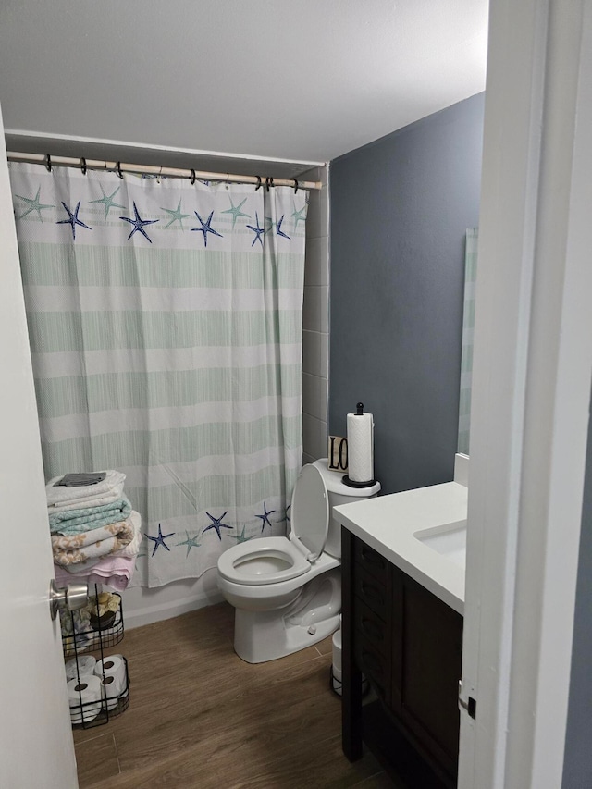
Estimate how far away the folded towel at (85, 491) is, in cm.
179.3
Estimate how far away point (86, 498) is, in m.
1.786
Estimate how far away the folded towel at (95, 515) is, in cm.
175.8
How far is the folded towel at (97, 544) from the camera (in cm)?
180.9
